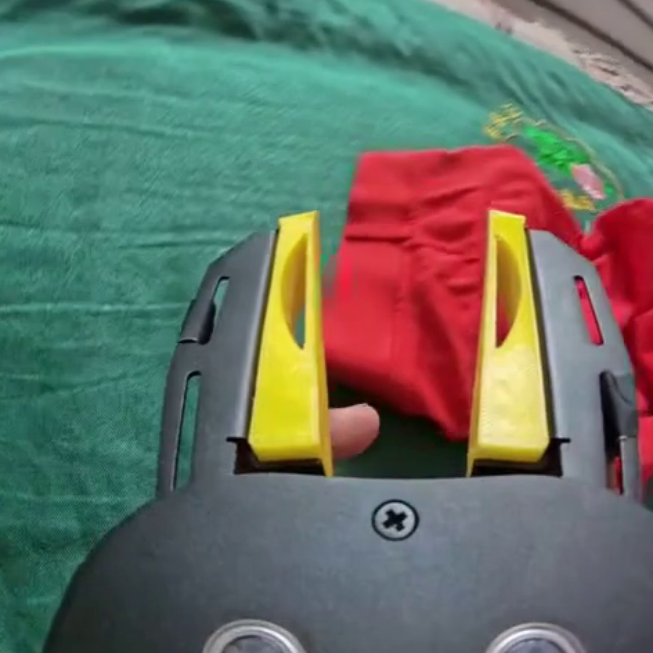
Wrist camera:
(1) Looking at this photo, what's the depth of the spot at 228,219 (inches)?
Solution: About 12.9 in.
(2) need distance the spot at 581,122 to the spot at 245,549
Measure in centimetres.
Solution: About 93.6 cm.
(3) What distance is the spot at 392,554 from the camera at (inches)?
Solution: About 2.0 in.
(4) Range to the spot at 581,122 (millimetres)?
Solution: About 641 mm.
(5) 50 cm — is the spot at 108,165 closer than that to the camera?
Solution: Yep.
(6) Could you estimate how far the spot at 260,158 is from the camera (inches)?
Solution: About 14.0 in.
